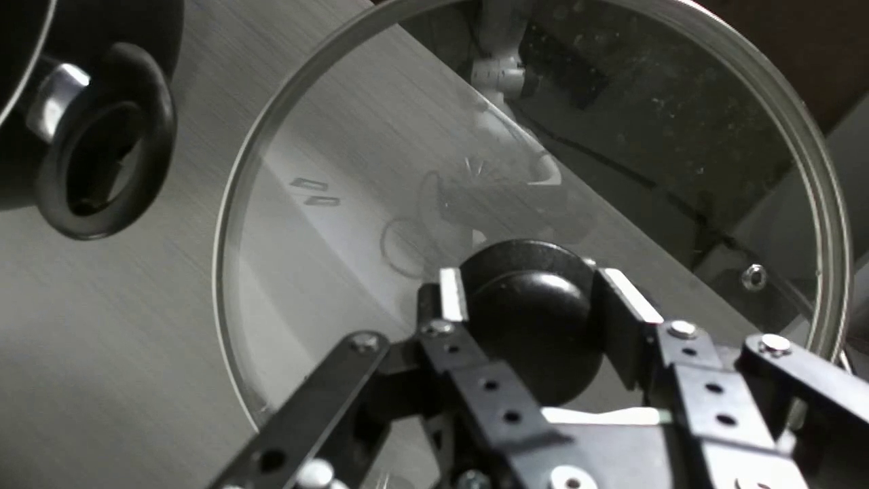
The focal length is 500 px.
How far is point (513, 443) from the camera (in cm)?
8.2
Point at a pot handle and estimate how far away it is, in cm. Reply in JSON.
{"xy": [119, 114], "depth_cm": 19.9}
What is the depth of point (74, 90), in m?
0.21
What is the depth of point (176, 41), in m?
0.28
